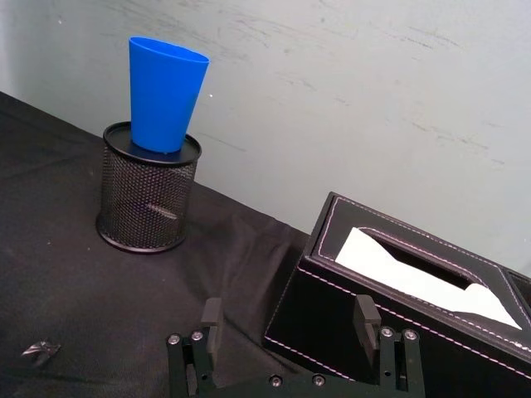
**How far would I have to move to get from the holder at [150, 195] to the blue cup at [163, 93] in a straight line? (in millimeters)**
83

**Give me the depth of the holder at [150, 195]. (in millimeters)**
271

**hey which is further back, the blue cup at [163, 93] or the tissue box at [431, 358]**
blue cup

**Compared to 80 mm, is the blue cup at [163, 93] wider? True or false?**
false

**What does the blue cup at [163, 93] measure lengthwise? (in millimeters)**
93

